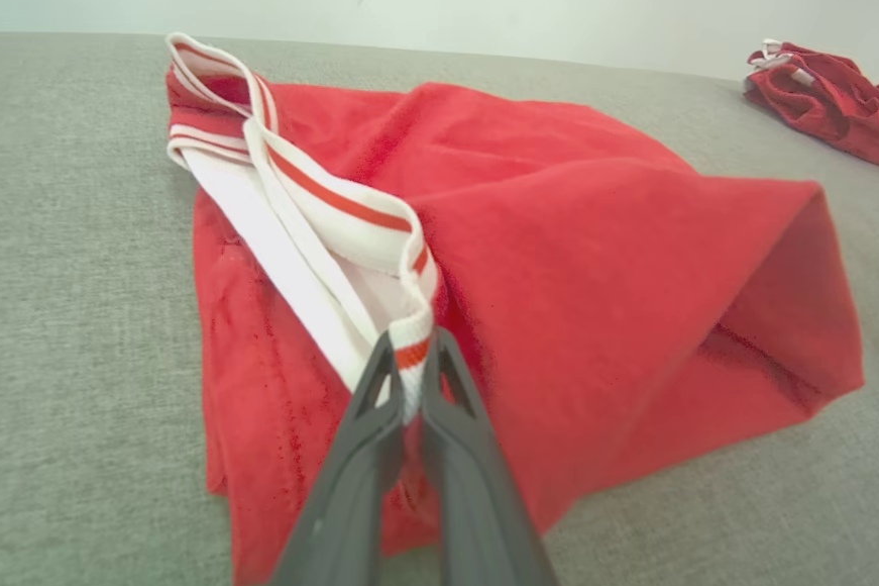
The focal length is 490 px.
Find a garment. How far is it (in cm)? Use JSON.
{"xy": [874, 118], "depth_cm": 34.9}
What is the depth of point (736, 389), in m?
0.163
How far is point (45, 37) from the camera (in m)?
0.268
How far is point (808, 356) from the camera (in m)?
0.154
